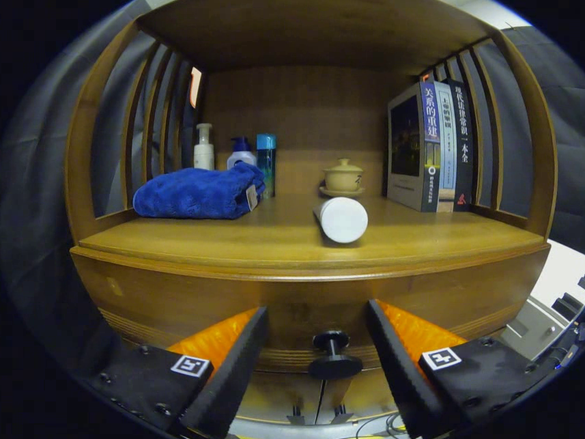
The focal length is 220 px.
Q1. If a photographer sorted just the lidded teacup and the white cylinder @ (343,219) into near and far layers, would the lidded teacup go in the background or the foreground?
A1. The background

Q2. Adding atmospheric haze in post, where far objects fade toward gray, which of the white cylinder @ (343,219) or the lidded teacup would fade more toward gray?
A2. The lidded teacup

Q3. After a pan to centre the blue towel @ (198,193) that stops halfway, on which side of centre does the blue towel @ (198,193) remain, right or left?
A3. Left

